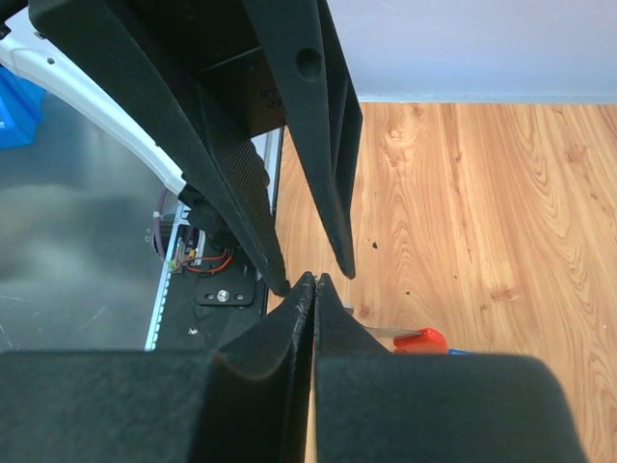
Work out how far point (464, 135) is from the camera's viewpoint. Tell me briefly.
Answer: Looks like 609mm.
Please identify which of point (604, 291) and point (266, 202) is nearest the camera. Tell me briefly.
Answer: Closer: point (266, 202)
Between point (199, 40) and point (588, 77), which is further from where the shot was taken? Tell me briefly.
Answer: Point (588, 77), I'd say.
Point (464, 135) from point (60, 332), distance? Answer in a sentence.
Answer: That's roughly 593mm.
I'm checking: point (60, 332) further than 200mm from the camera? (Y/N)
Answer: Y.
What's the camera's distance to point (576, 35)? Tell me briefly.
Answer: About 593mm from the camera.
